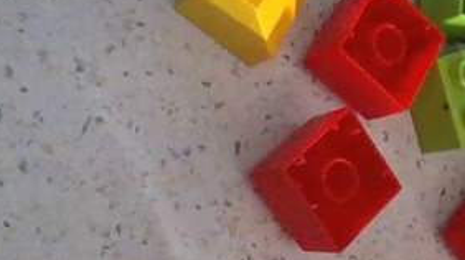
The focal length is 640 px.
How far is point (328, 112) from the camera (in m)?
0.195
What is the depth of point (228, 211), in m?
0.199
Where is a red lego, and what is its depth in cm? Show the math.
Location: (327, 180)
Endpoints: (280, 224), (373, 144)
Size in the image = sqrt((373 - 280)**2 + (224 - 144)**2) = 123 px
True size ~ 3.7 cm
Depth = focal length * true size / size in the image = 640 * 3.7 / 123 = 19.3 cm
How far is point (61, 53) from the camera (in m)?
0.180
